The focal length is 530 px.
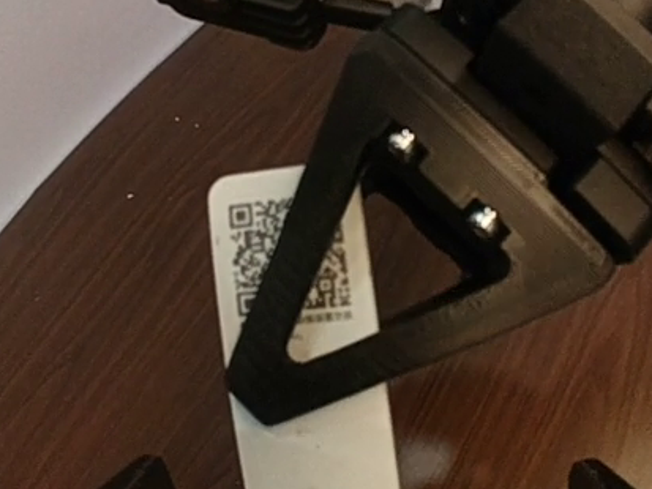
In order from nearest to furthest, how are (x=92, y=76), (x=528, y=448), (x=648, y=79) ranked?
1. (x=648, y=79)
2. (x=528, y=448)
3. (x=92, y=76)

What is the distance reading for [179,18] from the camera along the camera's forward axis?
0.710 metres

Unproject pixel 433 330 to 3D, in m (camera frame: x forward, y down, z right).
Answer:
(0.098, 0.016, 0.020)

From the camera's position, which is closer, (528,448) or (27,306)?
(528,448)

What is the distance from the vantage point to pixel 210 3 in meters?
0.129

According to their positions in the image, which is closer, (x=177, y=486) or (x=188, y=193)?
(x=177, y=486)

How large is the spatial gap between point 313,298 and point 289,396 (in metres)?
0.021

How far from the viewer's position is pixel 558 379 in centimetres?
29.8

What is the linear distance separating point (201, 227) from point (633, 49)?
1.379ft

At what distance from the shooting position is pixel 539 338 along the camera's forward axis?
12.49 inches

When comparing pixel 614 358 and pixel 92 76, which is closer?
pixel 614 358

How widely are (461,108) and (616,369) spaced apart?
0.272m

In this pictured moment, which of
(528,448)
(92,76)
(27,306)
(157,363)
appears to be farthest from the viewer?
(92,76)

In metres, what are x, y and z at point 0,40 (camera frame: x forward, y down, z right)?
(0.512, -0.231, -0.385)

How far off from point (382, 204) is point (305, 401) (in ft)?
1.060

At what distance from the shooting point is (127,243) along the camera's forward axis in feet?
1.562

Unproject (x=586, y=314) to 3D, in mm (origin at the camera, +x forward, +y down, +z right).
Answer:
(316, 47, 169)

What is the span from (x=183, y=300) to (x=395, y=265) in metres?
0.171

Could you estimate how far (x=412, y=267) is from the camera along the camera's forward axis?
0.377 meters

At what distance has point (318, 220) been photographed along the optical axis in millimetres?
102

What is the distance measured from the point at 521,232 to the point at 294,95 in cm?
48.0

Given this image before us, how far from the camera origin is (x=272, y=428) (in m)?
0.111

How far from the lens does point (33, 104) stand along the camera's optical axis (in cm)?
57.5
